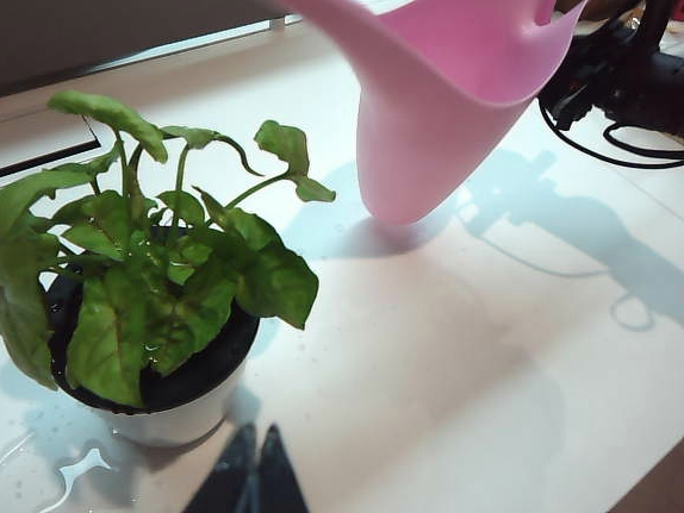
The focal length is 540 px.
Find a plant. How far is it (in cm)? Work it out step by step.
Location: (149, 287)
Edges: (111, 400), (152, 124)
Apparent span = √((152 - 111)² + (400 - 124)²) = 279 px
Real span ≈ 12.7 cm
Distance = focal length · real span / apparent span = 540 · 12.7 / 279 = 24.6 cm
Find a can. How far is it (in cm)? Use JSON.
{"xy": [446, 97], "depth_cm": 37.0}
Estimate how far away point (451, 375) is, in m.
0.469
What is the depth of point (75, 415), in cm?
42.0
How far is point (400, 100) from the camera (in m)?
0.380
